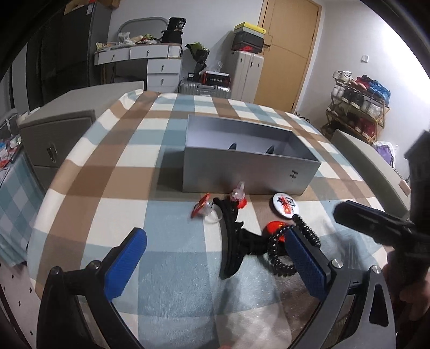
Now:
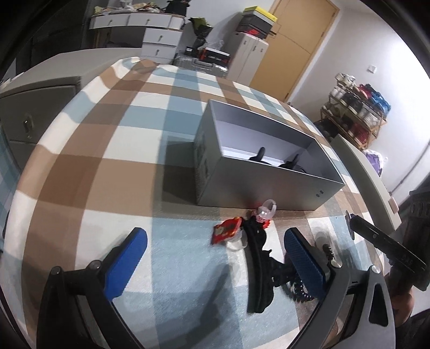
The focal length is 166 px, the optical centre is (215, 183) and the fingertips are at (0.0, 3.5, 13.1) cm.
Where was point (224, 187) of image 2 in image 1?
[199, 174]
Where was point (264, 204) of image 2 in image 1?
[237, 186]
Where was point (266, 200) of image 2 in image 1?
[238, 182]
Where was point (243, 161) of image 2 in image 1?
[208, 149]
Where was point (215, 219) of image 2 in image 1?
[196, 200]
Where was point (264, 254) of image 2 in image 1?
[235, 225]
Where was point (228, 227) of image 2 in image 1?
[201, 202]
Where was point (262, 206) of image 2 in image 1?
[236, 188]
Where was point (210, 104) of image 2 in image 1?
[189, 118]
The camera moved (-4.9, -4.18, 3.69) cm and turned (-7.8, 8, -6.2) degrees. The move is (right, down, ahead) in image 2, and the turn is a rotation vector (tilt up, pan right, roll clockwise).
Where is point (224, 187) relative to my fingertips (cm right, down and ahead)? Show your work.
In image 1: (199, 174)
Lens distortion: small
Without the rotation = (199, 174) rotated by (7.8, -8, 6.2) degrees = (177, 147)
Parallax in x = 177 − 224 = -47 px
Pixels from centre = 177 − 215 = -38 px
Depth = (focal length × move right − pixels from centre × move ahead) ÷ parallax = (166 × (-4.9) − (-38) × 3.69) ÷ (-47) = (-813.4 − (-140.22)) ÷ (-47) = -673.18 ÷ (-47) = 14.3 cm
Right of the camera = (x − centre x) × depth ÷ focal length = (224 − 215) × 14.3 ÷ 166 = 0.8 cm
Down from the camera = (y − centre y) × depth ÷ focal length = (187 − 183) × 14.3 ÷ 166 = 0.3 cm
Offset = (right, down, depth) − fingertips = (0.8, 0.3, 14.3) − (0.0, 3.5, 13.1) = (0.8, -3.2, 1.2) cm
Would the fingertips close on that exact spot? no
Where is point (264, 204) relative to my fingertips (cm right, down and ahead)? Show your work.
In image 1: (237, 186)
Lens distortion: small
Without the rotation = (237, 186) rotated by (7.8, -8, 6.2) degrees = (215, 164)
Parallax in x = 215 − 264 = -49 px
Pixels from centre = 215 − 215 = 0 px
Depth = (focal length × move right − pixels from centre × move ahead) ÷ parallax = (166 × (-4.9) − 0 × 3.69) ÷ (-49) = (-813.4 − 0) ÷ (-49) = -813.4 ÷ (-49) = 16.6 cm
Right of the camera ≈ 5.1 cm
Down from the camera ≈ 2.2 cm
Offset = (right, down, depth) − fingertips = (5.1, 2.2, 16.6) − (0.0, 3.5, 13.1) = (5.1, -1.3, 3.5) cm
Would the fingertips close on that exact spot? no
